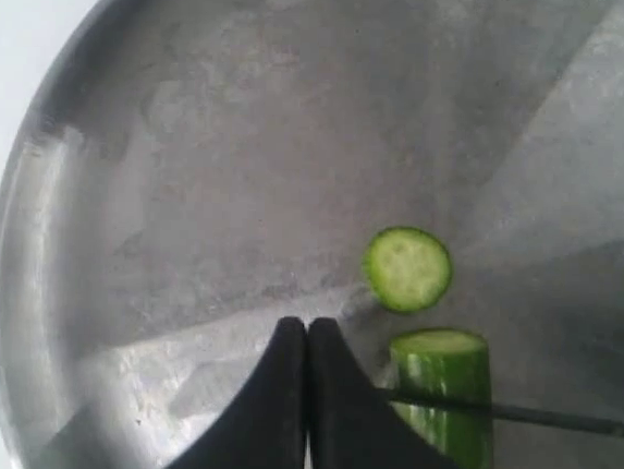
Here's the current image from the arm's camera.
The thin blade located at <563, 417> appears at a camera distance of 16 cm.
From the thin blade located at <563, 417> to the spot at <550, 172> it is 7 cm.
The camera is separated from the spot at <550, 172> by 17 cm.
